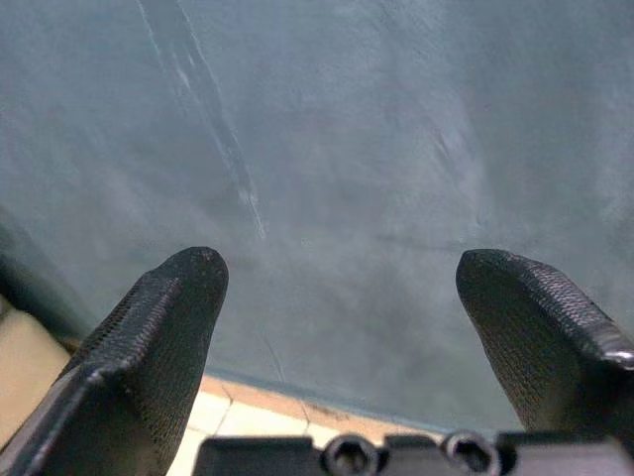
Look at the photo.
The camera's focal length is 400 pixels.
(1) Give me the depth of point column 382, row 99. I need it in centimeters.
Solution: 33.1 centimeters
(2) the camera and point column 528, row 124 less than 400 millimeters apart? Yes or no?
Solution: yes
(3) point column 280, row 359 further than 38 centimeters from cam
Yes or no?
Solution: yes
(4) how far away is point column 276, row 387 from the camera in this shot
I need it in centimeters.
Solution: 76.9 centimeters
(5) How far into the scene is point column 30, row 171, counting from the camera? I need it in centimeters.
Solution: 57.2 centimeters
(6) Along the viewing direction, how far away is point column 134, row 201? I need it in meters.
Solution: 0.533 meters
